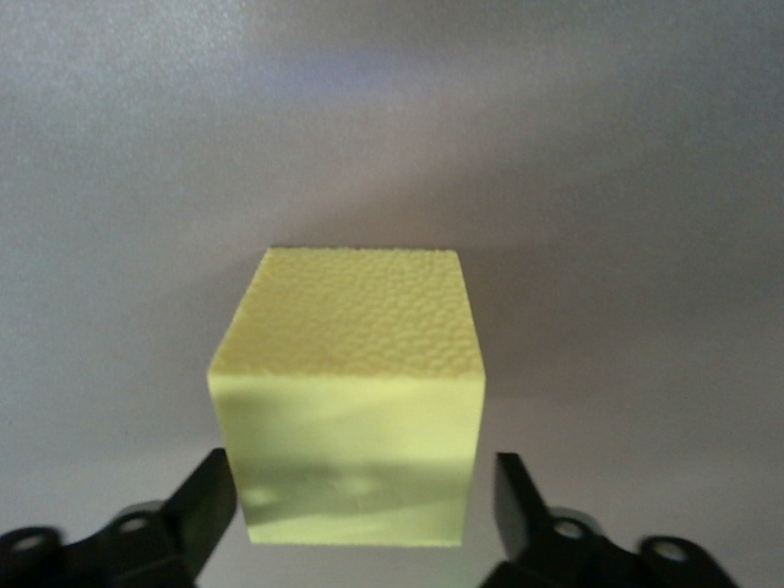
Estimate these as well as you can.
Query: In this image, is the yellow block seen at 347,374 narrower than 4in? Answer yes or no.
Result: yes
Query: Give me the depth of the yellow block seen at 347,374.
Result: The depth of the yellow block seen at 347,374 is 0.101m.
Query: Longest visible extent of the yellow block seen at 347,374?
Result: The object referred to as the yellow block seen at 347,374 is roughly 0.084m long.
